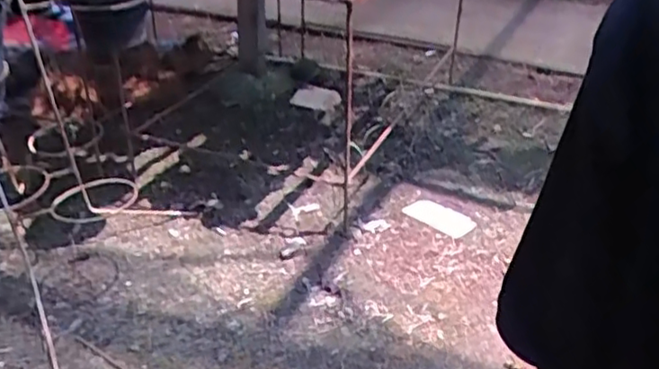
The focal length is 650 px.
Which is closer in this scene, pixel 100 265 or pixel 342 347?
pixel 342 347

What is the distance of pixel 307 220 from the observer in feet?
4.49

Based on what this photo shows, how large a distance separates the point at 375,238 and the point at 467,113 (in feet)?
2.56

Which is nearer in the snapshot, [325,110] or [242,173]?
[242,173]

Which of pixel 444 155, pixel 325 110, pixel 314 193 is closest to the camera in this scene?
pixel 314 193

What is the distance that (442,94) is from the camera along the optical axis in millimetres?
2059

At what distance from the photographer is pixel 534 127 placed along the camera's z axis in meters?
1.85

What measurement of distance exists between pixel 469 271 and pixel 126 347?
0.63 meters

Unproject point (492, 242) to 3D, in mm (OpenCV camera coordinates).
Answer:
(331, 119, 1325)

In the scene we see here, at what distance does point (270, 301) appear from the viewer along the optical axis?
44.77 inches

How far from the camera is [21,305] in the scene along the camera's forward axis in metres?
1.12

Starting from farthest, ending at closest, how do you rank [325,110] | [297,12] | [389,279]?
[297,12]
[325,110]
[389,279]

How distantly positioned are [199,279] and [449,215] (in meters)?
0.56

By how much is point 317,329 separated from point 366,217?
1.225ft

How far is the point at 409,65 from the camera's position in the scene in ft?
7.53

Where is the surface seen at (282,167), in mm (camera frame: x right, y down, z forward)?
(-113, -41, 1574)

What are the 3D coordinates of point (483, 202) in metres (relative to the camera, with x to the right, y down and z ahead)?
(0.351, 0.041, 1.486)

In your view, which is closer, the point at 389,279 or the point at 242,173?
the point at 389,279

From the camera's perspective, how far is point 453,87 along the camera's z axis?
211.4 cm

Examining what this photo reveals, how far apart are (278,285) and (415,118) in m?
0.84

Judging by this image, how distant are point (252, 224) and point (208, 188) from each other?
17.9 centimetres

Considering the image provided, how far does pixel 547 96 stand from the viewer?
6.969 feet

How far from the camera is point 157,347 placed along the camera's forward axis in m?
1.05
